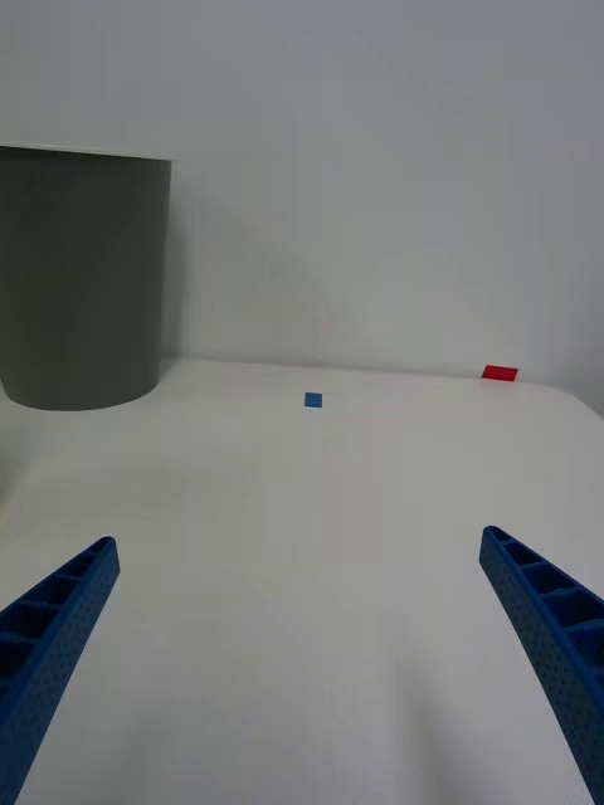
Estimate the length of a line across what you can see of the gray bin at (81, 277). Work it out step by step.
Real size ≈ 22.5 cm
Edges: (85, 154), (85, 409)
Apparent size = 409 − 154 = 255 px
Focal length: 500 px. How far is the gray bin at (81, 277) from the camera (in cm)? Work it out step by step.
Depth = focal length × real size / apparent size = 500 × 22.5 / 255 = 44.1 cm
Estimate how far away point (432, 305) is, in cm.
61.7
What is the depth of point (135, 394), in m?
0.509
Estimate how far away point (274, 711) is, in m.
0.223
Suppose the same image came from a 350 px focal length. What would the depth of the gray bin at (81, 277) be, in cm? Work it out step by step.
Depth = focal length × real size / apparent size = 350 × 22.5 / 255 = 30.9 cm
